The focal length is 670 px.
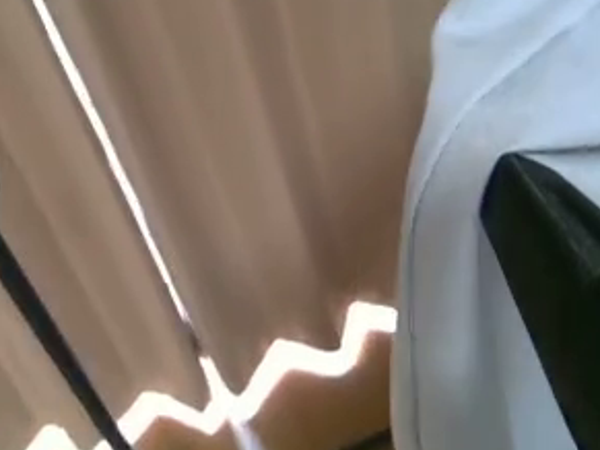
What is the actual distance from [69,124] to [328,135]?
1.015 feet

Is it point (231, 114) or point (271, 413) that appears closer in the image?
point (231, 114)

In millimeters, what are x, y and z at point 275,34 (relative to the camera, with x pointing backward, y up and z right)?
(-705, 201, -27)

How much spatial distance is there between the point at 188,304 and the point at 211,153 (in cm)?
23.0

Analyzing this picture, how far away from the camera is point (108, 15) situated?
1.998ft

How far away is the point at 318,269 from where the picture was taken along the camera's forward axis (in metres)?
0.963

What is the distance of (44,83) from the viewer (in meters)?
0.624

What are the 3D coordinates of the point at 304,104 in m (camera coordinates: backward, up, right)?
(-0.772, 0.138, 0.003)

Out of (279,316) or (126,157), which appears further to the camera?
(279,316)

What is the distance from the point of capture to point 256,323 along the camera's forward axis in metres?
0.970

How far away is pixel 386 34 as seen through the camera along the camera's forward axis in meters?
0.754

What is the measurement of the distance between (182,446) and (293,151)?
532 mm

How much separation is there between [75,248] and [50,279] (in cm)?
6.2

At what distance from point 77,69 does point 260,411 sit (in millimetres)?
651

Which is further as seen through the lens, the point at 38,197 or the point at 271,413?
the point at 271,413

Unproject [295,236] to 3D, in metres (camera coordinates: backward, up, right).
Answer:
(-0.901, -0.014, -0.008)

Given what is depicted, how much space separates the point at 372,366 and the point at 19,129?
0.685 metres

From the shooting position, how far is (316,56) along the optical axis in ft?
2.424

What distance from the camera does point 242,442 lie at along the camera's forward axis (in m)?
1.045

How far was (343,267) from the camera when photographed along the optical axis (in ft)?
3.216

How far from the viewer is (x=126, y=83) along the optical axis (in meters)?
0.660
